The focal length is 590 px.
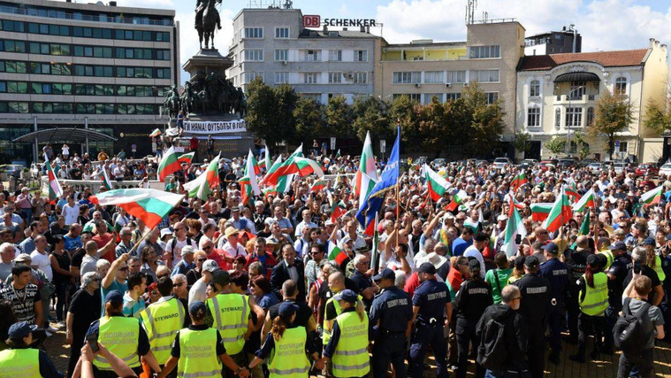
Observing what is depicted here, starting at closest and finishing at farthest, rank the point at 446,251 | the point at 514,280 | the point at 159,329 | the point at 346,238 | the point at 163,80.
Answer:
the point at 159,329, the point at 514,280, the point at 446,251, the point at 346,238, the point at 163,80

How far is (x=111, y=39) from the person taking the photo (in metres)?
71.5

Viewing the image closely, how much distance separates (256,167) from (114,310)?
47.3 ft

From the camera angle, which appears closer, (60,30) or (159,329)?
(159,329)

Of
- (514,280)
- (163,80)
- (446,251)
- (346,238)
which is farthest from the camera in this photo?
(163,80)

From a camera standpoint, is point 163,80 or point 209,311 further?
point 163,80

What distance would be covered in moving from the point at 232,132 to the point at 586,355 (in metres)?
26.1

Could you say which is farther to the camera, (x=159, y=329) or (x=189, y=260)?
(x=189, y=260)

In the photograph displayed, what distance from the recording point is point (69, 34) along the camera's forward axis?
230 feet

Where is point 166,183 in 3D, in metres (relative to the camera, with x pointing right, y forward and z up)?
(-5.26, 18.45, 0.16)

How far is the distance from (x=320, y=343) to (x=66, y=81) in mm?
72339

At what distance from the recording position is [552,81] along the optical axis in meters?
63.6

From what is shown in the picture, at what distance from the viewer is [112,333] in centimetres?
558

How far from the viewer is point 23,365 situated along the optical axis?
4.86m

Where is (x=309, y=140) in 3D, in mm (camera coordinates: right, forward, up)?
(-2762, 63909, 5237)

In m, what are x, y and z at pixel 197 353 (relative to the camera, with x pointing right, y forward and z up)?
(-1.28, 5.46, -1.53)

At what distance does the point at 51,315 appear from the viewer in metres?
10.5

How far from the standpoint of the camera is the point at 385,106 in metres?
63.9

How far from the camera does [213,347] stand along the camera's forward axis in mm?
5507

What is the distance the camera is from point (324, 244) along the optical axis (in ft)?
33.5

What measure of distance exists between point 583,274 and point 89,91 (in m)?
71.9

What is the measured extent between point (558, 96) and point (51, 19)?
5778 cm

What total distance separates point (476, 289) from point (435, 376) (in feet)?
5.41
